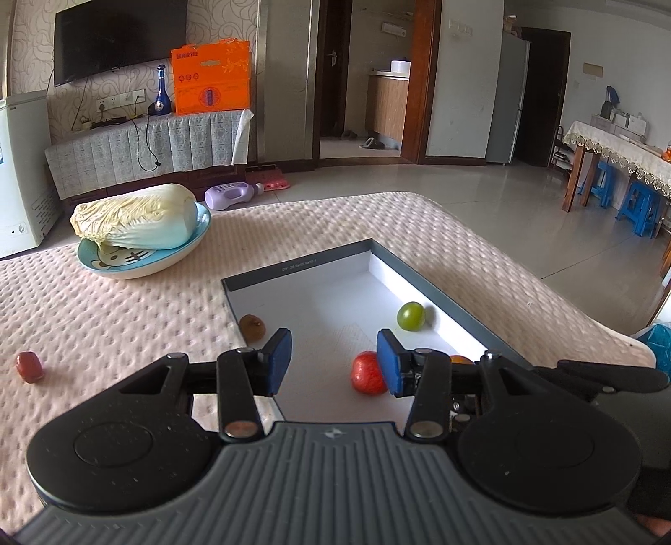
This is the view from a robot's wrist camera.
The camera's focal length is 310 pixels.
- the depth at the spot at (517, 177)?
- Roughly 2.75 meters
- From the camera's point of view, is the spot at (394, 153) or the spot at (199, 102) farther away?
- The spot at (394, 153)
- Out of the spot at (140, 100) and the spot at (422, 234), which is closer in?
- The spot at (422, 234)
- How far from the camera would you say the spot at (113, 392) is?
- Roughly 0.06 meters
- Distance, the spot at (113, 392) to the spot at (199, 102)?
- Roughly 1.69 meters
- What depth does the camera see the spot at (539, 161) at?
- Roughly 3.34 meters
